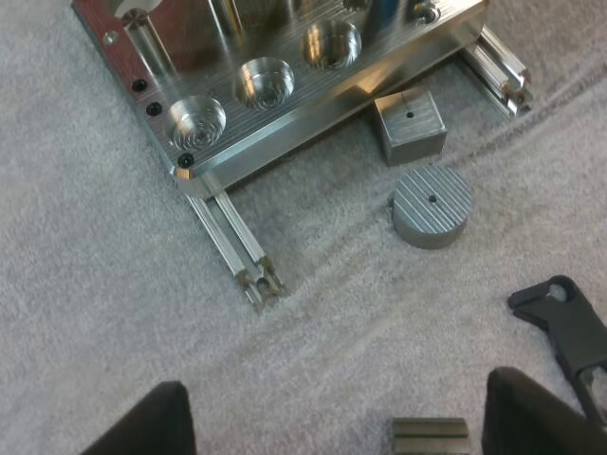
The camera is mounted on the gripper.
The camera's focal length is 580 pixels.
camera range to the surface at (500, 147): 411 mm
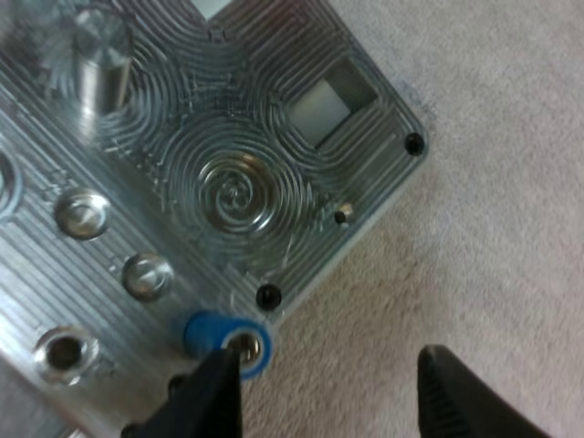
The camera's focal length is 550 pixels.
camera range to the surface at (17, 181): 183 mm
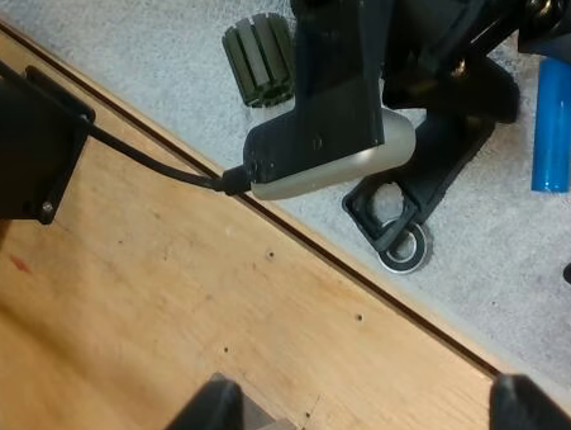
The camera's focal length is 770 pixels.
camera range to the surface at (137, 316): 531 mm
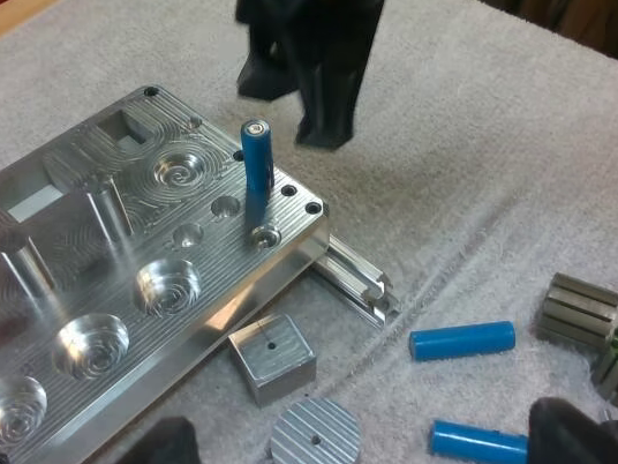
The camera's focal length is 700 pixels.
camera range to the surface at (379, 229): 509 mm
